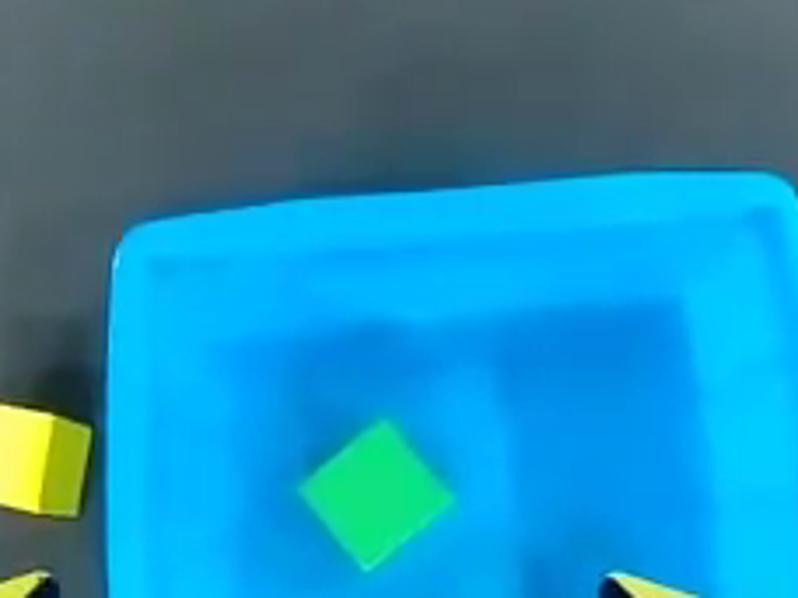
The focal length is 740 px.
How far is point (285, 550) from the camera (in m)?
0.213
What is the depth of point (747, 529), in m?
0.182
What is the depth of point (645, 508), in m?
0.206
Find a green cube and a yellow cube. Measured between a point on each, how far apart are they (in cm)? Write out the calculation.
Green cube: pixel (376, 491), depth ≈ 18.3 cm
Yellow cube: pixel (26, 459), depth ≈ 20.1 cm
Gap across the image ≈ 10.2 cm
Depth gap = 20.1 - 18.3 = 1.8 cm
Total distance = √(gap across the image² + depth gap²) = √(10.2² + 1.8²) = 10.4 cm
